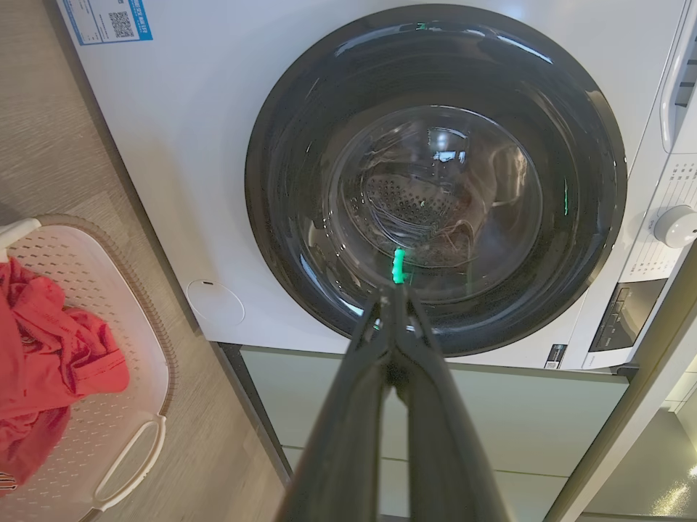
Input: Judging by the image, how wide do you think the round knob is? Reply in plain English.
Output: It's about 51 mm across.
